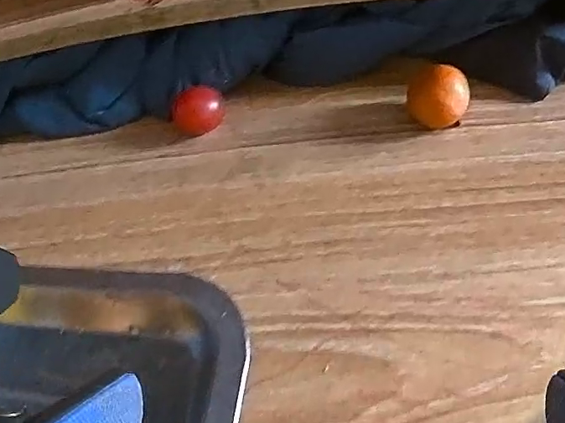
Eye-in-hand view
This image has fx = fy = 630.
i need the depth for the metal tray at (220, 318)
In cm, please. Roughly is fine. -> about 22 cm
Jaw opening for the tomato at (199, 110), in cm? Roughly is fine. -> about 3 cm
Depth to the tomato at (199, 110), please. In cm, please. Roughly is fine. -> about 29 cm
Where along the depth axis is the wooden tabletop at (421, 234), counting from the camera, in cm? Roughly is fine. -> about 25 cm
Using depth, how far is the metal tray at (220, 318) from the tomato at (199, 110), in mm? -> about 119 mm
